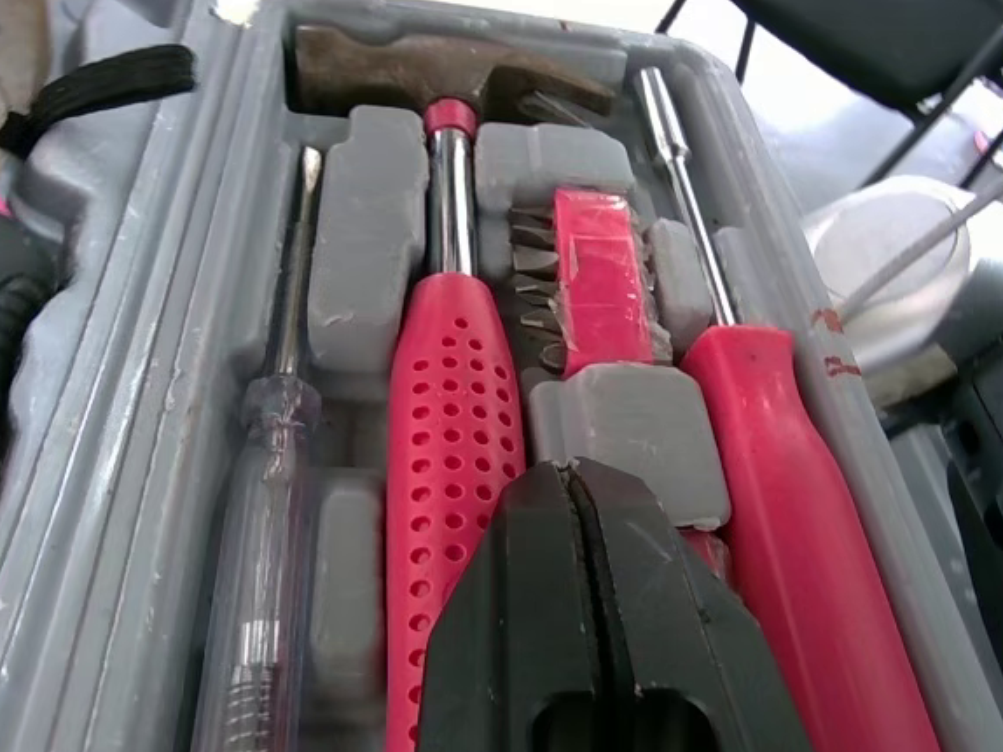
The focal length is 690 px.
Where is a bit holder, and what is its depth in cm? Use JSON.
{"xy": [605, 271], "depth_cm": 12.6}
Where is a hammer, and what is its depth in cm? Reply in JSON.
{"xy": [448, 70], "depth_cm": 15.0}
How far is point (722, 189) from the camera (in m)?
0.152
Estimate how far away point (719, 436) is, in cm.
11.3
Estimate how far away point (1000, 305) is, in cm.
24.8
